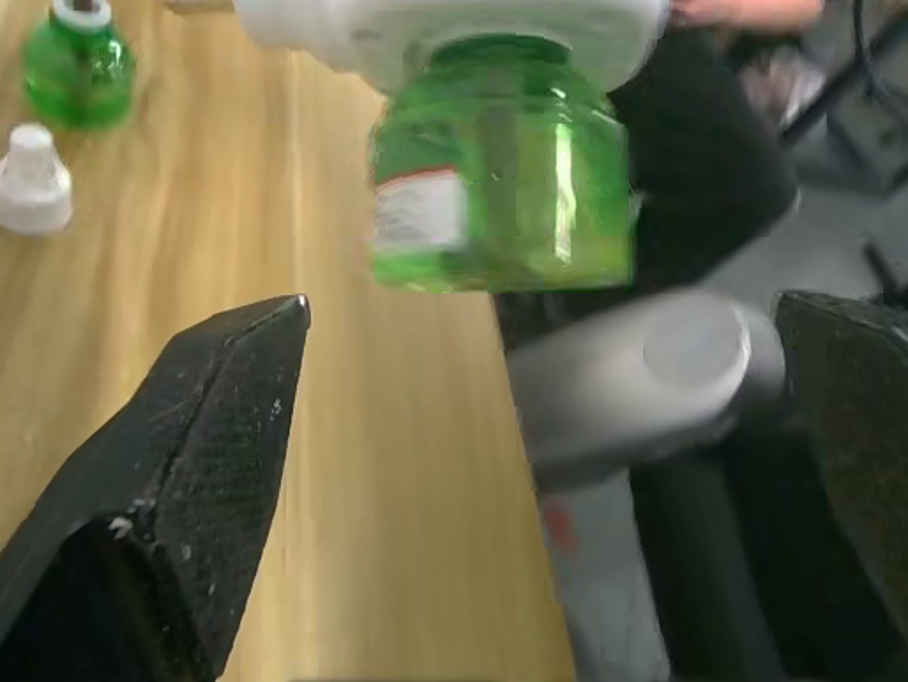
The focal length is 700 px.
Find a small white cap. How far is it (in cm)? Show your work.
Pixel: (32, 181)
Edge pixels: (30, 124), (30, 235)
Apparent size = 235 - 124 = 111 px
Physical size ≈ 4.3 cm
Depth = focal length * physical size / apparent size = 700 * 4.3 / 111 = 27.1 cm
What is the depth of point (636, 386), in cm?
41.9
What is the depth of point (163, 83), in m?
0.351
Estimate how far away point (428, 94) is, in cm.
10.5
